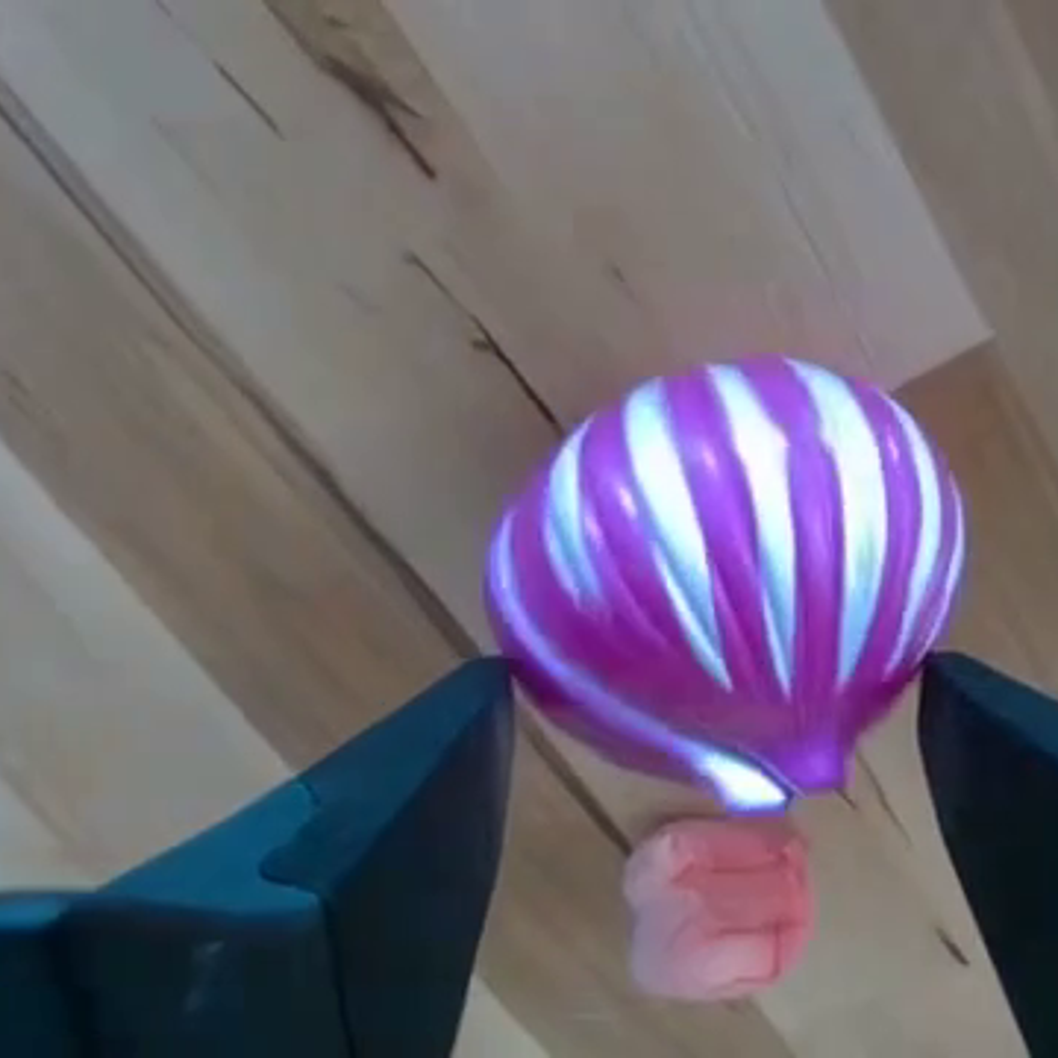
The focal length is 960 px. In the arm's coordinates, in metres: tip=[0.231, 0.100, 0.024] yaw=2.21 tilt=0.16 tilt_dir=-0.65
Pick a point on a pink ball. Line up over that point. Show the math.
Pink ball: at (727, 548)
Where the gripper would land: (721, 695)
Gap right in the picture ≈ 0.000 m
Gap up in the picture ≈ 0.022 m
Picture right, in the arm's axes = (cos(yaw), sin(yaw)) = (cos(2.21), sin(2.21)) = (-0.597, 0.803)
Picture up, in the arm's axes = (-sin(yaw), cos(yaw)) = (-0.803, -0.597)
Move = gap right · picture right + gap up · picture up = 0.000 · (-0.597, 0.803) + 0.022 · (-0.803, -0.597) = (-0.018, -0.013) m
New position = tip + move = (0.231, 0.100) + (-0.018, -0.013) = (0.213, 0.087) m
Distance to move = √((-0.018)² + (-0.013)²) = 0.022 m
Lined up before moving (within 0.02 m)? 0.022 ≥ 0.02, so no
